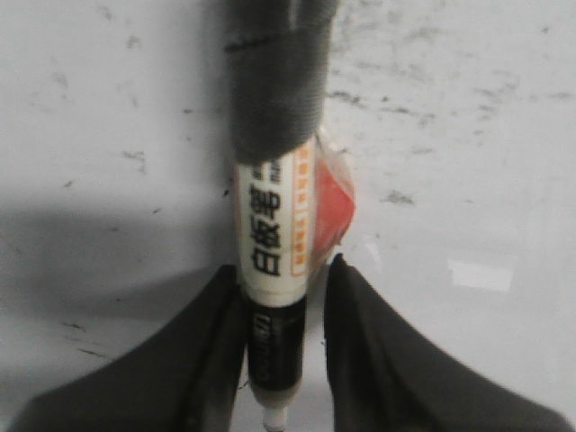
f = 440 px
**Find the depth of the board at <468, 135>.**
Around 4.2 inches.

**What's the camera depth reading for point <98, 250>?**
Roughly 5.1 inches from the viewpoint.

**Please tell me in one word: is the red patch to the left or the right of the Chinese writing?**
Right

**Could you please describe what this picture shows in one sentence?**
A marker with a white label, Chinese writing and black ends is seen close up in front of a smudged white surface, with dark gripper fingers at the bottom of the view.

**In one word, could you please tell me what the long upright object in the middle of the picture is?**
Marker

**Q: distance between point <543, 267> and point <286, 304>?**
Around 3.0 inches, point to point.

